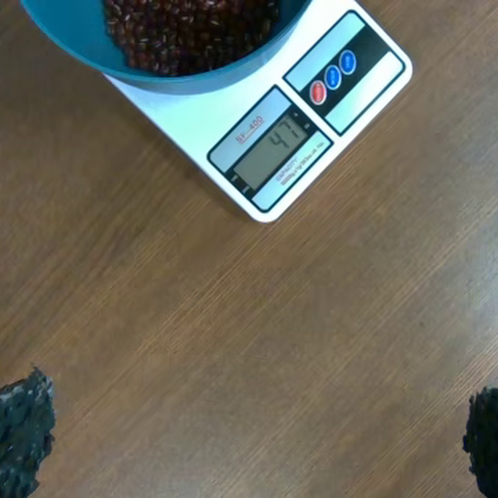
How far is the scale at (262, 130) laterally from where the fingertips are? Give it in cm.
0.4 to the left
how far ahead of the gripper tips is the scale along its axis
Give it in cm. Digits only.
23.3
